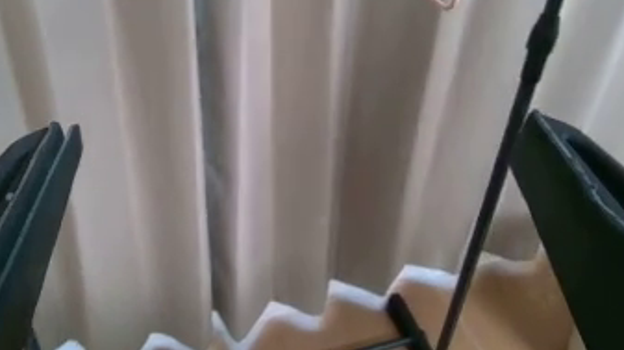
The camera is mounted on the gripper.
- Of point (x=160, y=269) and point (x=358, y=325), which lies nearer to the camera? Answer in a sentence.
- Point (x=160, y=269) is the nearer one.
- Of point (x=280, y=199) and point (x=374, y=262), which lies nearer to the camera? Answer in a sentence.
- Point (x=280, y=199) is the nearer one.
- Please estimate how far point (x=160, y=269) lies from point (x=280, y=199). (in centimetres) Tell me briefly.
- About 28 centimetres apart.
